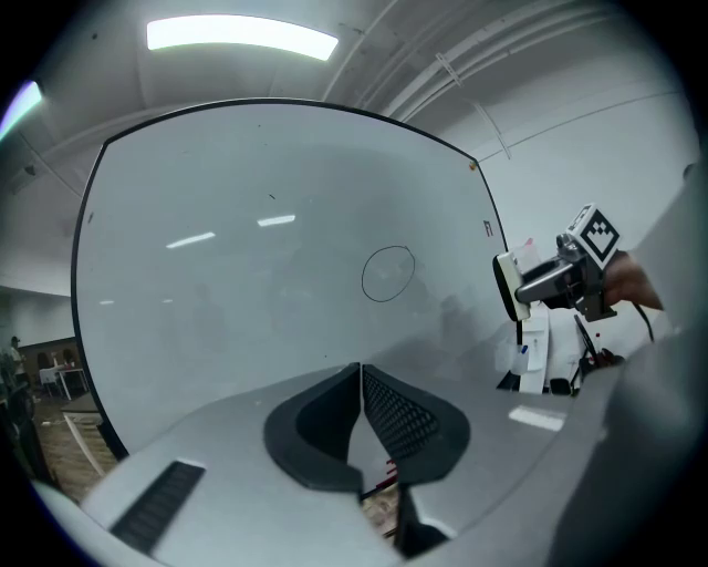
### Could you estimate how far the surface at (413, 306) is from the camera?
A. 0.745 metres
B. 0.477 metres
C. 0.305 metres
C

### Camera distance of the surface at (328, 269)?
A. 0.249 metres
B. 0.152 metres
A

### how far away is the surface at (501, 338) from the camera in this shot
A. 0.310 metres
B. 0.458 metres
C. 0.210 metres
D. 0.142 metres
B

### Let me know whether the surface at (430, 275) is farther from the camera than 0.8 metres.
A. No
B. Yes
A

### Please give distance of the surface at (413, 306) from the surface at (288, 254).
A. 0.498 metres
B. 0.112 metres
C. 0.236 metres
C

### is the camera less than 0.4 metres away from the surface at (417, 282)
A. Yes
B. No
A

